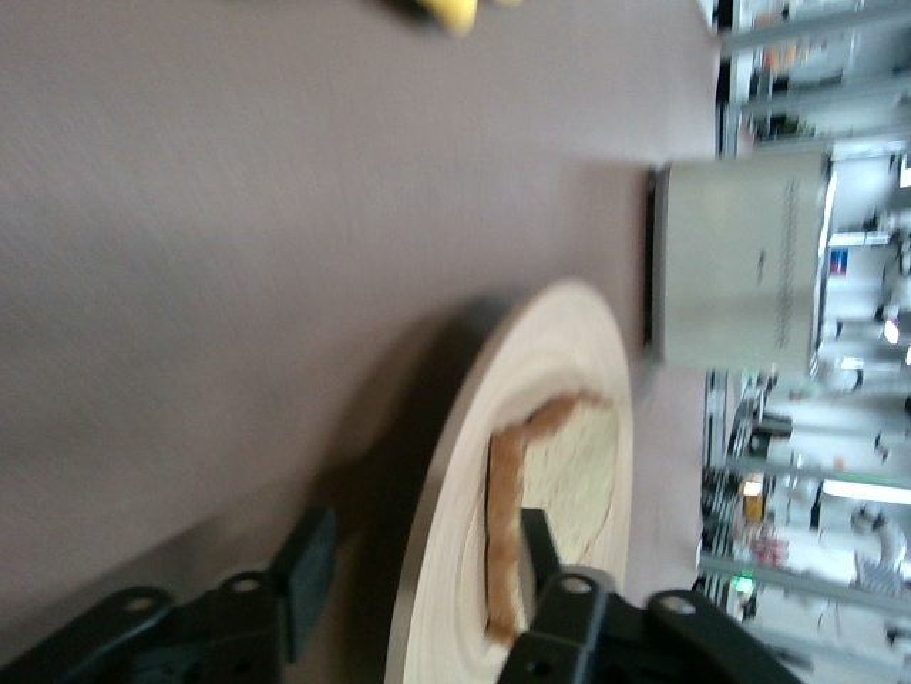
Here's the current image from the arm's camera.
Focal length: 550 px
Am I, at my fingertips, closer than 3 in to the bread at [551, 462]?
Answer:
No
